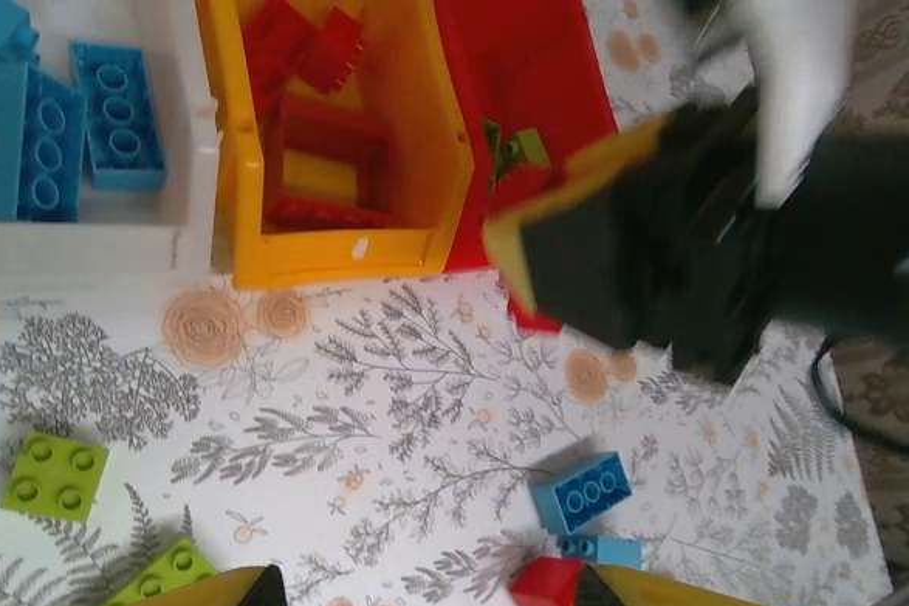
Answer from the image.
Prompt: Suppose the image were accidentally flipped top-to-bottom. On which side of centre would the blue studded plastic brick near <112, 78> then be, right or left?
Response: left

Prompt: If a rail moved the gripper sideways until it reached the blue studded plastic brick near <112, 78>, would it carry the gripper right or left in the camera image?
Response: left

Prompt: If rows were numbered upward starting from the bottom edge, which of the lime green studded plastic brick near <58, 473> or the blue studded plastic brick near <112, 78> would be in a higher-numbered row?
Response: the blue studded plastic brick

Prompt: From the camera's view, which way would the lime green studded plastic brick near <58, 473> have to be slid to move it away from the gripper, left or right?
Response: left

